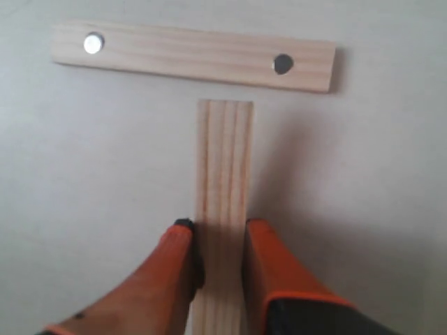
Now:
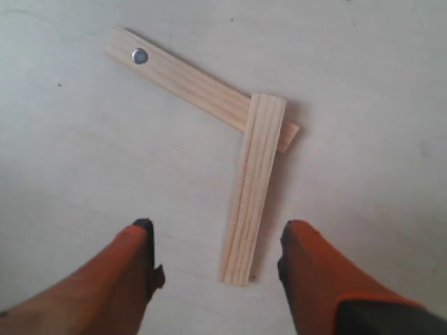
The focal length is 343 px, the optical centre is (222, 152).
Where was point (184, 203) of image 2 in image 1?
[159, 212]
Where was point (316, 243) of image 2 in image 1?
on the gripper
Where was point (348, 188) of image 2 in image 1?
[390, 161]
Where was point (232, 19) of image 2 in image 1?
out of view
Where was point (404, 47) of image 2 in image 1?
out of view
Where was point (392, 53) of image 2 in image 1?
out of view
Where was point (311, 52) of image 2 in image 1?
out of view
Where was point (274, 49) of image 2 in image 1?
out of view
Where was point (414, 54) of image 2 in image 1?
out of view
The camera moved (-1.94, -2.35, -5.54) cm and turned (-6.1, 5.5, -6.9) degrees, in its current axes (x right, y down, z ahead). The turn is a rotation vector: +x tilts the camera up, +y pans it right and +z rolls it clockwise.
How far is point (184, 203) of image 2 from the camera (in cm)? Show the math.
Match in image 1: (159, 212)
Lens distortion: small
Without the rotation = (159, 212) rotated by (6.1, -5.5, 6.9) degrees = (121, 166)
Disparity in x = 121 − 184 = -63 px
Pixels from centre = 121 − 222 = -101 px
Depth = (focal length × move right − pixels from centre × move ahead) / disparity = (343 × (-1.94) − (-101) × (-5.54)) / (-63) = (-665.42 − 559.54) / (-63) = -1224.96 / (-63) = 19.4 cm
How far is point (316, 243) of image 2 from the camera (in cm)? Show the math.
Match in image 1: it moves with the camera, so can't triangulate
Depth by eye ≈ 9.8 cm
